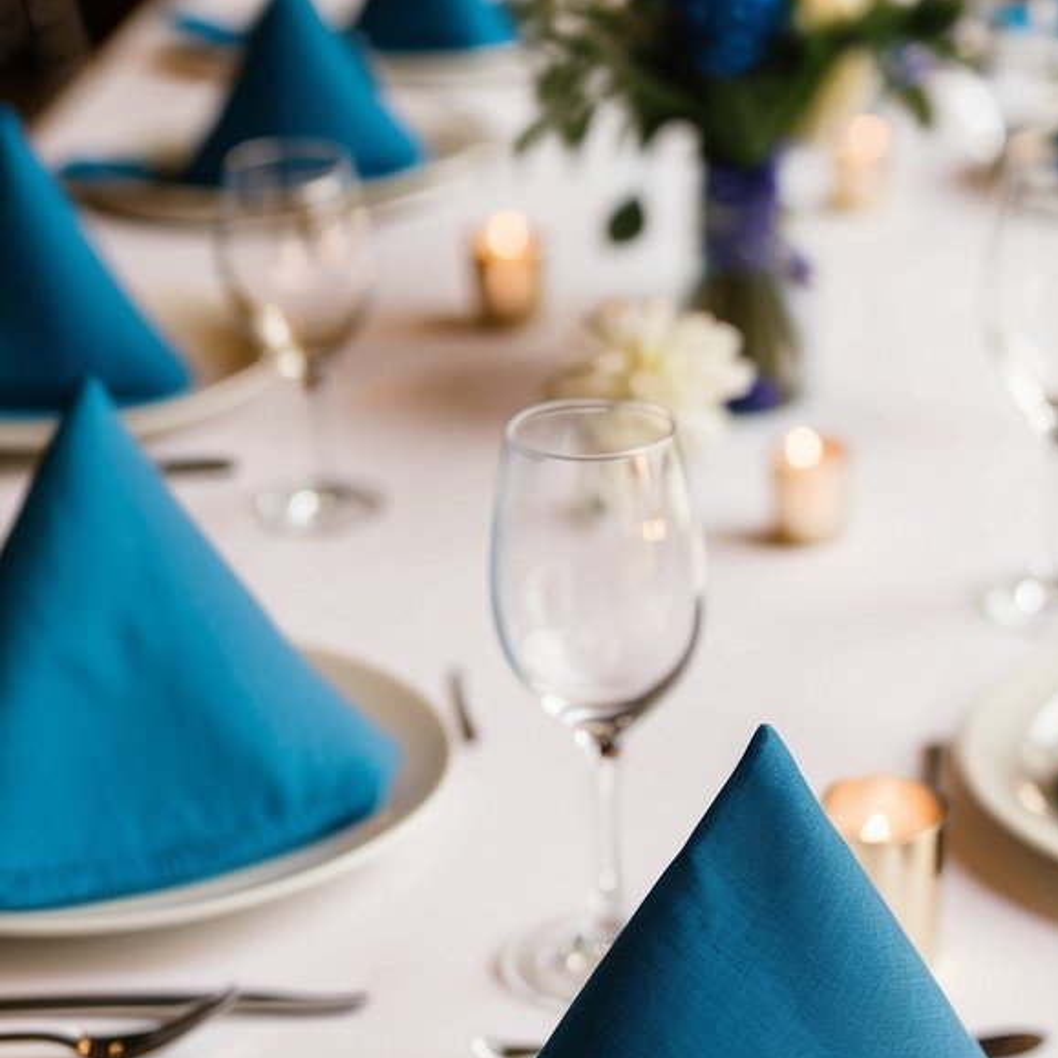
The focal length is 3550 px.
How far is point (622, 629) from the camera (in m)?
1.191
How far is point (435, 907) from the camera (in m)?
1.281
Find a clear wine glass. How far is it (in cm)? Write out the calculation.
Location: (594, 618)
Opposite edges: (567, 1000), (603, 401)
Apparent span = √((603 − 567)² + (1000 − 401)²) = 600 px
Actual span ≈ 20.1 cm
Depth = focal length × actual span ÷ apparent span = 3550 × 20.1 ÷ 600 = 118.9 cm
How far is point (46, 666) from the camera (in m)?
1.274
